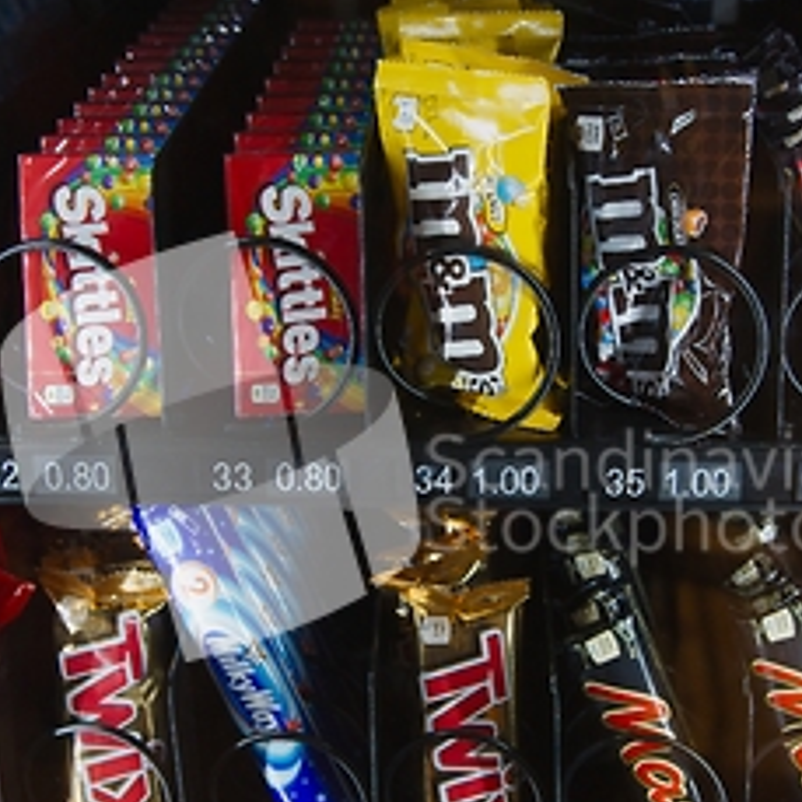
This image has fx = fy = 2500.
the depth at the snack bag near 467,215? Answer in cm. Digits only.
91.5

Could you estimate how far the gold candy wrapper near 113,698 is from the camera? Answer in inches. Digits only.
39.7

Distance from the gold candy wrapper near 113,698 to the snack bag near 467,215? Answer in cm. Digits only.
25.2

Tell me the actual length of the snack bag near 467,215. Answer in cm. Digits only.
12.9

